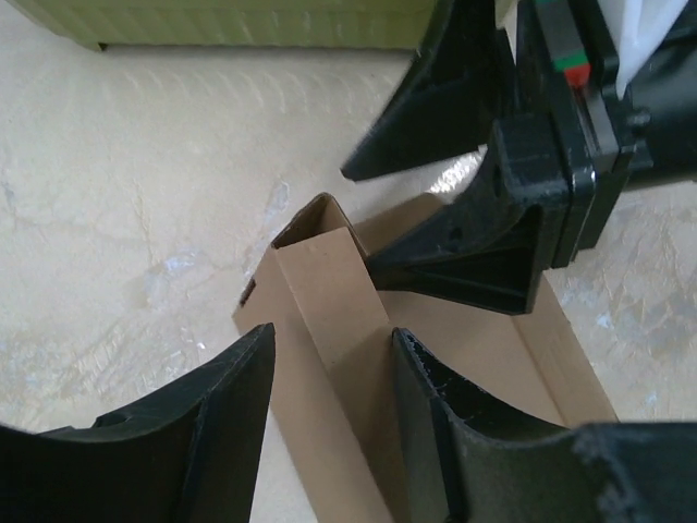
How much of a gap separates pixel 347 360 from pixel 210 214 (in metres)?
0.183

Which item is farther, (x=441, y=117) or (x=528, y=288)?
(x=441, y=117)

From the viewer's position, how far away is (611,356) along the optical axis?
26.4 cm

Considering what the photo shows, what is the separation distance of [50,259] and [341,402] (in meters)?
0.253

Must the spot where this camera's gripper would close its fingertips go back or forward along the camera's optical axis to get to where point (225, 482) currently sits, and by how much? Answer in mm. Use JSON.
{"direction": "back", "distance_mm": 60}

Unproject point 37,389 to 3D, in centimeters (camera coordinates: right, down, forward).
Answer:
(-20.6, 8.1, 27.2)

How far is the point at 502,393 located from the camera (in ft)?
0.849

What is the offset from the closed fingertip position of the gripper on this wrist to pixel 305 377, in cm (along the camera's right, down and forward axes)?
(-1.1, 1.8, 1.1)

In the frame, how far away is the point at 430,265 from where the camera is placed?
169 mm

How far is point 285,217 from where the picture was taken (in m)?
0.283

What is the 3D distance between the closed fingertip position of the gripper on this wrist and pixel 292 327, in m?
0.016

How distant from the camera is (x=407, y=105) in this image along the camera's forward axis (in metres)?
0.176

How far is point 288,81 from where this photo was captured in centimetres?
29.5

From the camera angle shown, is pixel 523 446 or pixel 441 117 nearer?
pixel 523 446

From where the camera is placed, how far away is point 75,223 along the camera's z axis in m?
0.286

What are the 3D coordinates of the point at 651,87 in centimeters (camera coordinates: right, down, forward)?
(7.9, -4.8, 11.3)

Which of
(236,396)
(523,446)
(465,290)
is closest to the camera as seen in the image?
(523,446)

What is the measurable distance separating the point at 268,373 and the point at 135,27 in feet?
0.802

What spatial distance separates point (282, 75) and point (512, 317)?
8.86 inches

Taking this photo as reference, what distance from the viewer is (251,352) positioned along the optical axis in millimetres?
113

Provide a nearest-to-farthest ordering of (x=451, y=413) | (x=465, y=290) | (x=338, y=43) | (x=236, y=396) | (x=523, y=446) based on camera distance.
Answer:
1. (x=523, y=446)
2. (x=451, y=413)
3. (x=236, y=396)
4. (x=465, y=290)
5. (x=338, y=43)

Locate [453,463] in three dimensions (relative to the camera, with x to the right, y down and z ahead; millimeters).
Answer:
(14, 29, 61)

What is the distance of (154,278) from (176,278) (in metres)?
0.016

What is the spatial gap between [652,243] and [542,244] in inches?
8.37

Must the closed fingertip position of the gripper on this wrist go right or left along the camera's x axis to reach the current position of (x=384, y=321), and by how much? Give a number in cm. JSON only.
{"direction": "right", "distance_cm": 1.9}

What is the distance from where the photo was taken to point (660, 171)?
0.408 ft
